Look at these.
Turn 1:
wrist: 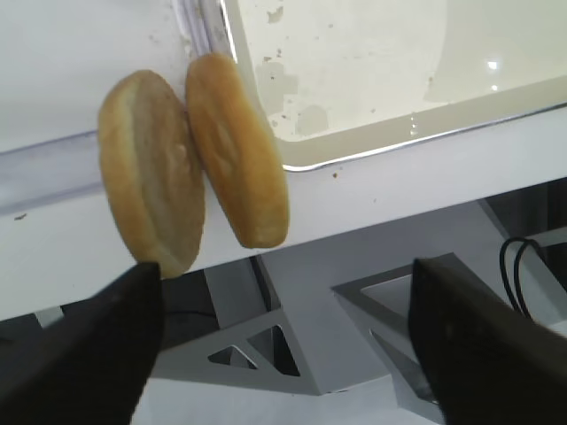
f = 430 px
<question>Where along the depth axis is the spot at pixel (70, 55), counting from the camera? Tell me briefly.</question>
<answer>226 mm.</answer>
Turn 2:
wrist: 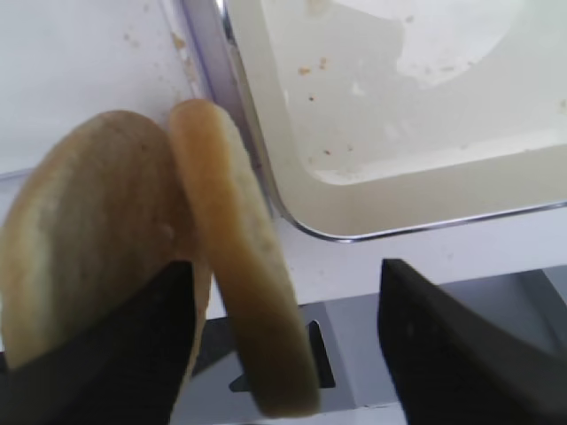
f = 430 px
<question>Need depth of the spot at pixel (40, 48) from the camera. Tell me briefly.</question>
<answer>The depth is 150 mm.</answer>
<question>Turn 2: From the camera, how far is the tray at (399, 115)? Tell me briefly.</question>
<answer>It's roughly 165 mm from the lens.</answer>
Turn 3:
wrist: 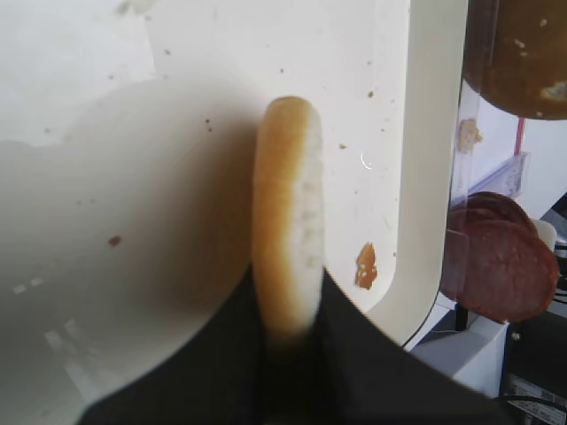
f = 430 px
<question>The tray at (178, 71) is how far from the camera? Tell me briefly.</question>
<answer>I'd say 127 mm.</answer>
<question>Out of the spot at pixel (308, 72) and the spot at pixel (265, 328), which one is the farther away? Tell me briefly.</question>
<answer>The spot at pixel (308, 72), it's more distant.</answer>
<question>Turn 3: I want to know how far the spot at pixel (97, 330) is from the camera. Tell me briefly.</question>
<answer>Maybe 128 mm.</answer>
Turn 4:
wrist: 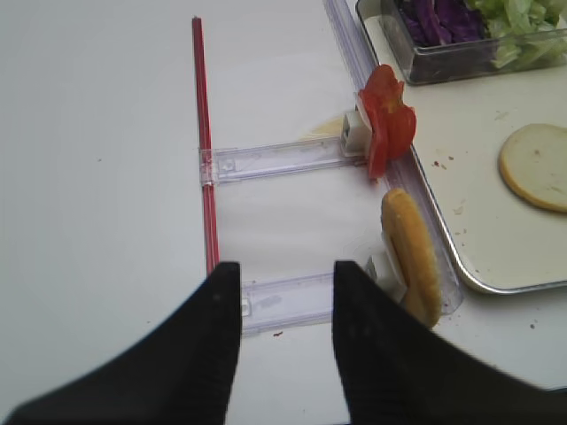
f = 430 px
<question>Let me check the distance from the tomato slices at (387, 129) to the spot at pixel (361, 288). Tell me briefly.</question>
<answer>I get 291 mm.</answer>
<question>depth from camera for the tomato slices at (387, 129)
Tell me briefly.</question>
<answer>370 mm from the camera.</answer>
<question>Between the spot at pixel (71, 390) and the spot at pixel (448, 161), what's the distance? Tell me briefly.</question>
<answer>I'd say 389 mm.</answer>
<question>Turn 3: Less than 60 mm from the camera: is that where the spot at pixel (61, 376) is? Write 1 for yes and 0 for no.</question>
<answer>0</answer>
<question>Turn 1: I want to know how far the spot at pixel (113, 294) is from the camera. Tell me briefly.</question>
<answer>Roughly 96 mm from the viewpoint.</answer>
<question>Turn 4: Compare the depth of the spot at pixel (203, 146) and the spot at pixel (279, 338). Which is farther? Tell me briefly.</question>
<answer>The spot at pixel (203, 146) is the more distant one.</answer>
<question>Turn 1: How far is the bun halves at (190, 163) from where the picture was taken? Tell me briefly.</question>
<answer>Approximately 215 mm.</answer>
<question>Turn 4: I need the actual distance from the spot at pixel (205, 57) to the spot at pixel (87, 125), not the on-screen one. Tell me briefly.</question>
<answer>~147 mm</answer>
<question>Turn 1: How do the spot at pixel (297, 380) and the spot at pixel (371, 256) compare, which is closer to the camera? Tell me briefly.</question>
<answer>Looks like the spot at pixel (297, 380).</answer>
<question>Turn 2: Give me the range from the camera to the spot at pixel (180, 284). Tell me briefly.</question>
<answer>Depth: 106 mm.</answer>
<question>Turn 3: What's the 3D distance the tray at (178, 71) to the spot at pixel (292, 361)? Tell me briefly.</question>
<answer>Straight line: 86 mm.</answer>
